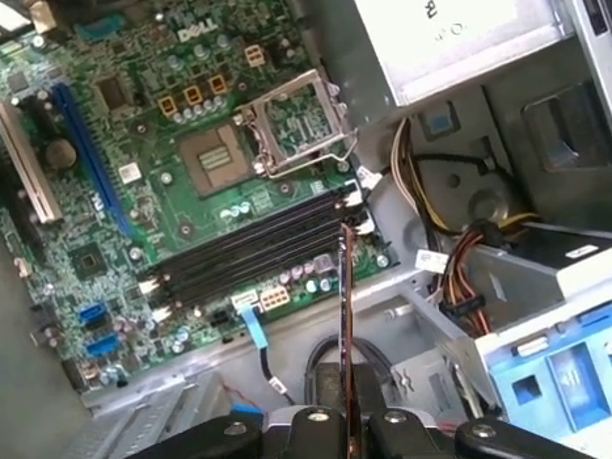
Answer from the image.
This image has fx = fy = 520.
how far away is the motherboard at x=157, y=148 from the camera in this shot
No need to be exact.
Roughly 36 centimeters.
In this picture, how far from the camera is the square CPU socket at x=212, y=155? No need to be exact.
Looks like 36 centimeters.
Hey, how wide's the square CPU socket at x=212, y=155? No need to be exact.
About 4 centimeters, judging by the image.
